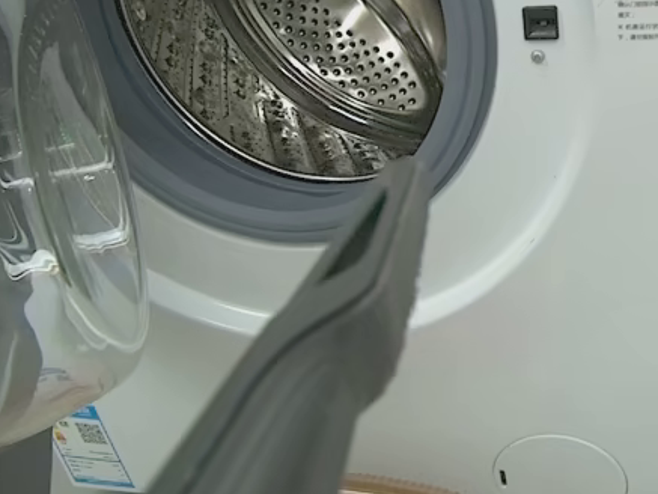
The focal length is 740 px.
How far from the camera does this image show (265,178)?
0.651 m

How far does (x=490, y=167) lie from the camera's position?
51.7 cm

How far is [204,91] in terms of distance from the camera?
0.862 m

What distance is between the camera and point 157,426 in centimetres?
76.8

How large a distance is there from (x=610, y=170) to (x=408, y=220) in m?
0.396

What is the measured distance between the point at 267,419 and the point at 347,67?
34.18 inches

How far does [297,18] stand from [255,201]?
0.368 meters

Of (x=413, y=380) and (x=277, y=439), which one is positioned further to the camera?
(x=413, y=380)

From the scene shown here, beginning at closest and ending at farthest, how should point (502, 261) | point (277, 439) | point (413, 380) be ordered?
point (277, 439)
point (502, 261)
point (413, 380)

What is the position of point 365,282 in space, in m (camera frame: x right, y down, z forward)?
(0.004, 0.004, 0.094)

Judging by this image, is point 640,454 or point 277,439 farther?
point 640,454

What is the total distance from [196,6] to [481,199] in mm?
504

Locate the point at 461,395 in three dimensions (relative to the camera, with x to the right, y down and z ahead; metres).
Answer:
(0.104, 0.119, 0.617)

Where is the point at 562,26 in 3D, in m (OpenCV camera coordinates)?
(0.139, -0.136, 0.439)

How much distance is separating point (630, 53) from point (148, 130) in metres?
0.387

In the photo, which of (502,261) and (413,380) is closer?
(502,261)

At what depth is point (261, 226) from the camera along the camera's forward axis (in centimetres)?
62.1

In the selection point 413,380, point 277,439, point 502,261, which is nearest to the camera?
point 277,439

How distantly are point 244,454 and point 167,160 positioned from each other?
1.919 ft

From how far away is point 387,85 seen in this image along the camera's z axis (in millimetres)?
914

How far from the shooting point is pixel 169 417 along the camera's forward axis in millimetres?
754

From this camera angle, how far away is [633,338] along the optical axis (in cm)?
52.6

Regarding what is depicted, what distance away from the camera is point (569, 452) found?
2.007 feet
